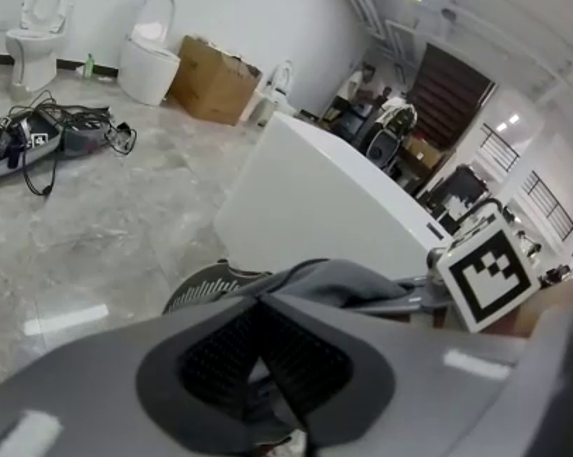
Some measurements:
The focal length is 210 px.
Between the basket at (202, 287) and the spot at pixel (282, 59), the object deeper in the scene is the spot at pixel (282, 59).
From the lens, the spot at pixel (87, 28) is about 79 cm away.
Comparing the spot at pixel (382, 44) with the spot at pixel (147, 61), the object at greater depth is the spot at pixel (382, 44).
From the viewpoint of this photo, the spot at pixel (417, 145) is 279 cm away.
